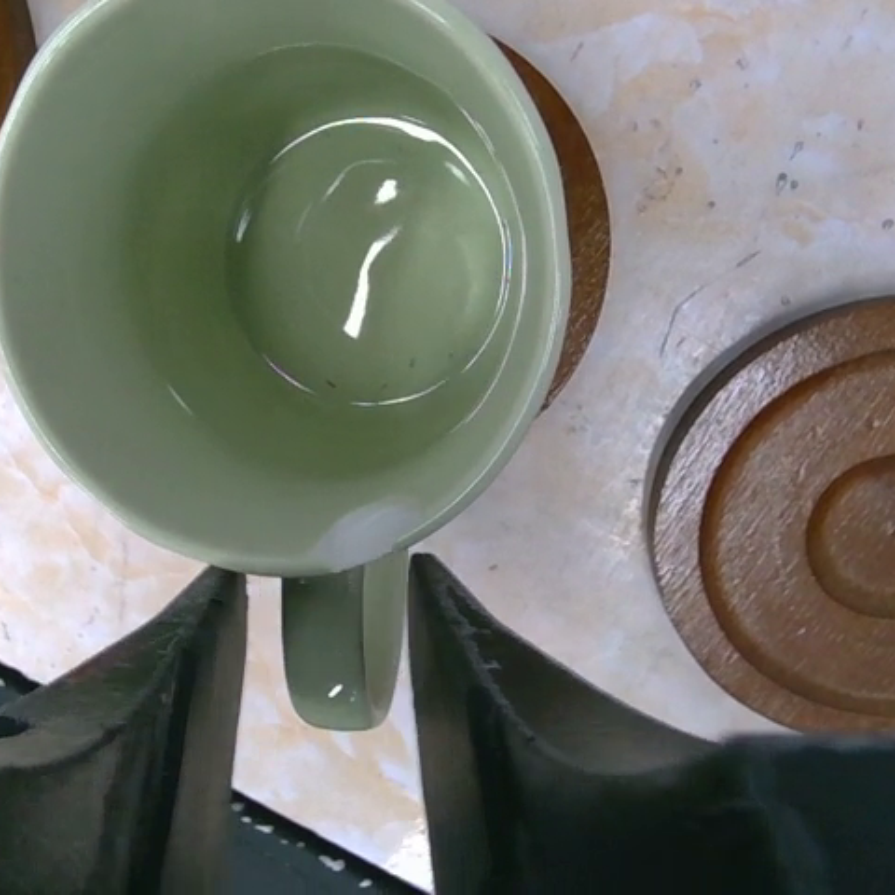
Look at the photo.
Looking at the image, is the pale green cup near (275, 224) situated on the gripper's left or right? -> Left, as far as I can tell.
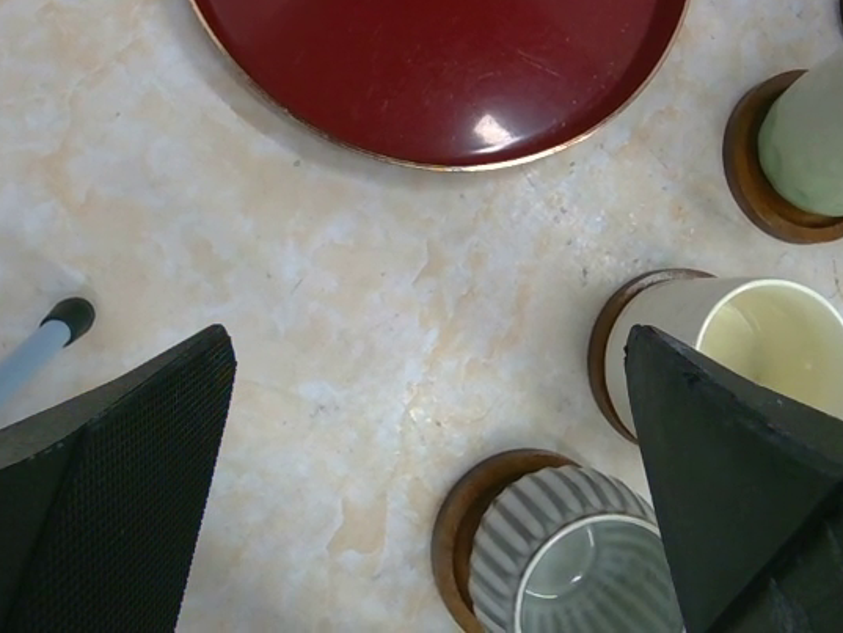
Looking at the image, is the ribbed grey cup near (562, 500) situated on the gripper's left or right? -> Right, as far as I can tell.
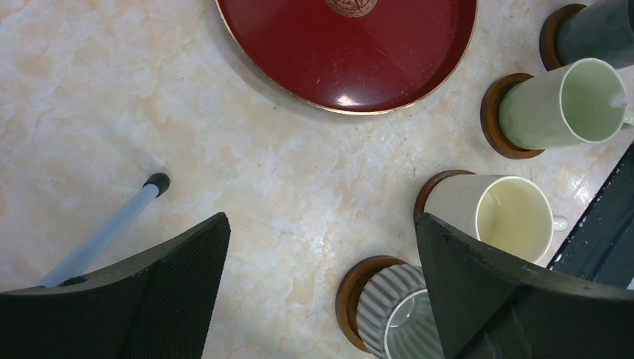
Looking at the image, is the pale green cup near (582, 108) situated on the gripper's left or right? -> Right, as far as I can tell.
